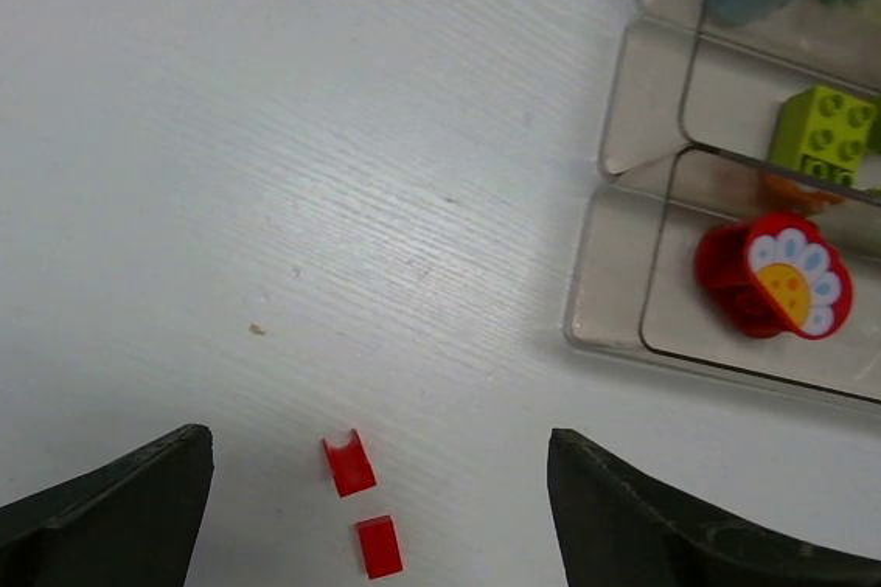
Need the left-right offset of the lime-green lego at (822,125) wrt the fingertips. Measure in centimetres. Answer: 19.7 cm to the right
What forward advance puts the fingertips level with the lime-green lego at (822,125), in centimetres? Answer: 18.1 cm
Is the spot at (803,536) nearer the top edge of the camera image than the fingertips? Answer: no
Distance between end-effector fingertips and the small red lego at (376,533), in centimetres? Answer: 13.1 cm
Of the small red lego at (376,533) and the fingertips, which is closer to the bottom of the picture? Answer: the small red lego at (376,533)
